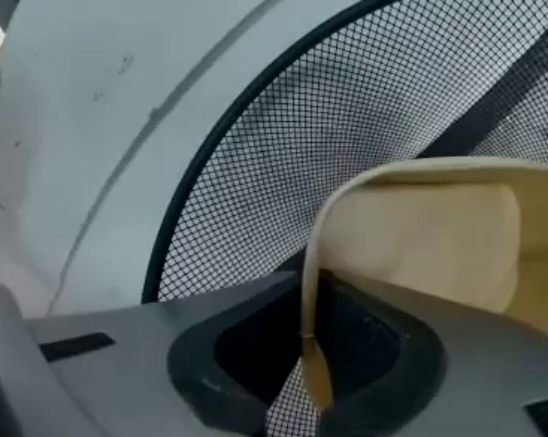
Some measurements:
Could you estimate how far the surface at x=481, y=266 is from the camera?
a) 430mm
b) 115mm
c) 223mm
b
I want to know how far the tan paper container located at x=460, y=239 is from the camera.
a) 114mm
b) 58mm
c) 29mm
d) 224mm
a
how far away is the surface at x=453, y=196 from the camera in this shot
a) 230mm
b) 107mm
c) 492mm
d) 50mm
b
50mm — is the surface at x=311, y=264 closer than that to the camera?
a) No
b) Yes
a
I'd like the distance from the camera to the surface at x=453, y=251.
a) 15mm
b) 116mm
c) 29mm
d) 58mm
b
the surface at x=411, y=227 further than 200mm from cam
a) Yes
b) No
b
